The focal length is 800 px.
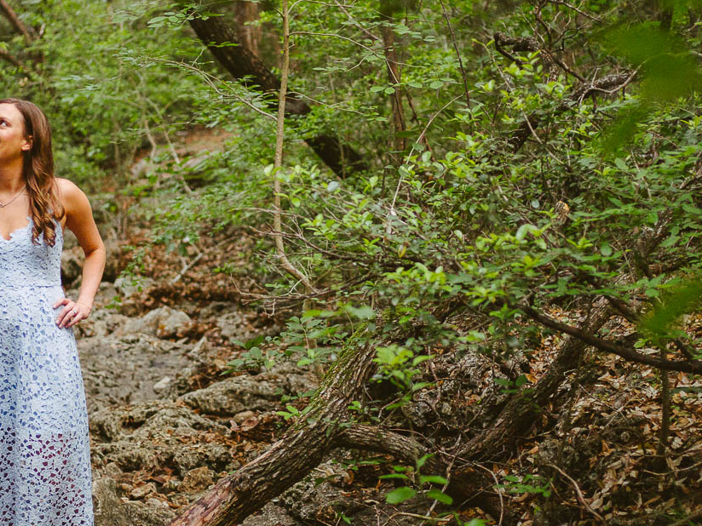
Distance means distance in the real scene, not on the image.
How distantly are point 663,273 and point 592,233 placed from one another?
1.85 feet

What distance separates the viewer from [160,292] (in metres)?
9.12

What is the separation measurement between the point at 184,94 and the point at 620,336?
5085 mm

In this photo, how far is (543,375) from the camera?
4252 millimetres

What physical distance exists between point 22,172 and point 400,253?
2.01m

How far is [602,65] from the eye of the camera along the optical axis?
501 centimetres

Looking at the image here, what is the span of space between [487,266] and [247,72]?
4.54m

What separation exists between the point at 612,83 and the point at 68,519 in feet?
11.8

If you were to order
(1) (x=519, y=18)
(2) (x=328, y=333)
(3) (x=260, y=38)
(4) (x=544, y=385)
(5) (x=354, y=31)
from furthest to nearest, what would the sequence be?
(3) (x=260, y=38) → (5) (x=354, y=31) → (1) (x=519, y=18) → (4) (x=544, y=385) → (2) (x=328, y=333)

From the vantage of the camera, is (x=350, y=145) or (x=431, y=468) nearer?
(x=431, y=468)

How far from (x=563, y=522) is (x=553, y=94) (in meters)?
1.93

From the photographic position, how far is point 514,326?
318 centimetres

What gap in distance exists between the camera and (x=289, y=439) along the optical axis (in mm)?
4108

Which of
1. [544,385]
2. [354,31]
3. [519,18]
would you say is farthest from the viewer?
[354,31]

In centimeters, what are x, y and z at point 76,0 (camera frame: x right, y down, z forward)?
(-355, -341, 995)

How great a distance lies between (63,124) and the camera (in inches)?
434

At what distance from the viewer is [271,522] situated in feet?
15.7

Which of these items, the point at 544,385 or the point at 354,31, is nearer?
the point at 544,385

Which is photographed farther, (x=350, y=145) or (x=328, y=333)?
(x=350, y=145)

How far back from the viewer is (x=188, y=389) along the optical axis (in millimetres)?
6660

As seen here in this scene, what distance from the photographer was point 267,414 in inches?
232

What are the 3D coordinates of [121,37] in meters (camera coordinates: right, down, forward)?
(-2.44, -2.40, 8.24)

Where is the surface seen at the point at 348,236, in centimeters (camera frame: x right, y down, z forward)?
(-2, -12, 369)
